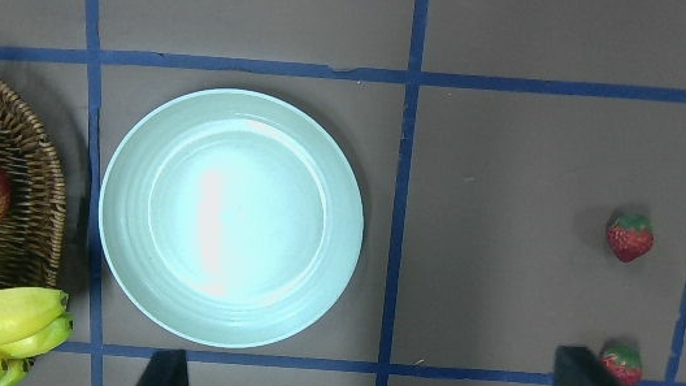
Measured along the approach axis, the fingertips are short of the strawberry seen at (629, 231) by 29 cm.
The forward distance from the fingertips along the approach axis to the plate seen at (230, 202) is 31 cm.
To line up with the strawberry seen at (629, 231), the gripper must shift right.
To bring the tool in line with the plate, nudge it left.
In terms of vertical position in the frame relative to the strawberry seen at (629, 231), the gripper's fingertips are further down.
